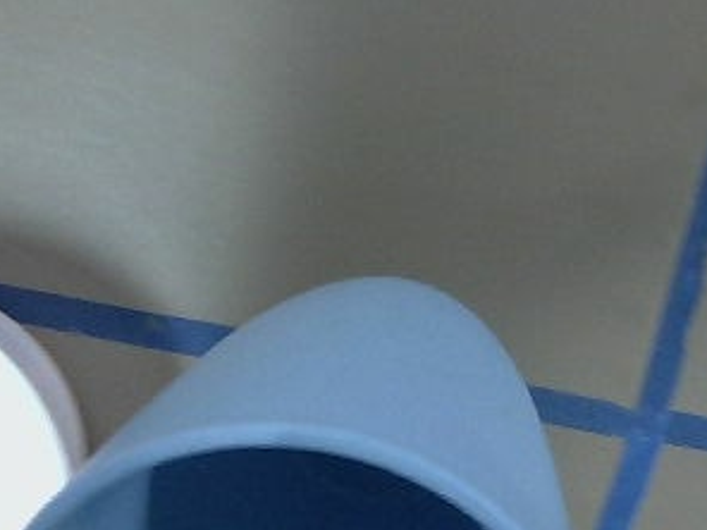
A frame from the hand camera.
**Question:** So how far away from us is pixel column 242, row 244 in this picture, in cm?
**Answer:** Approximately 30.3 cm.

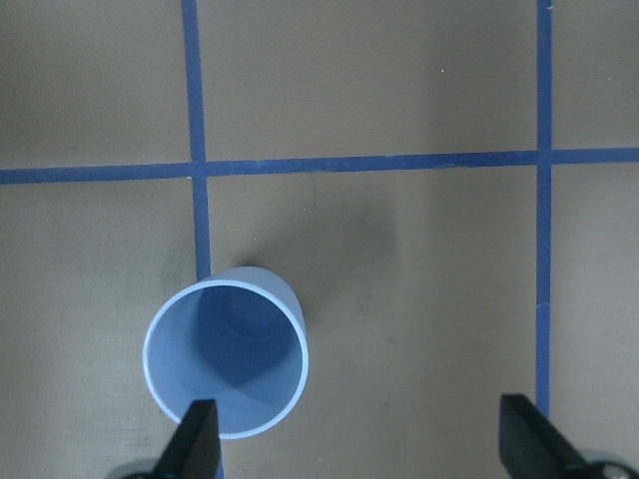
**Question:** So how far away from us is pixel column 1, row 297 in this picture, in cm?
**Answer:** Approximately 32.4 cm.

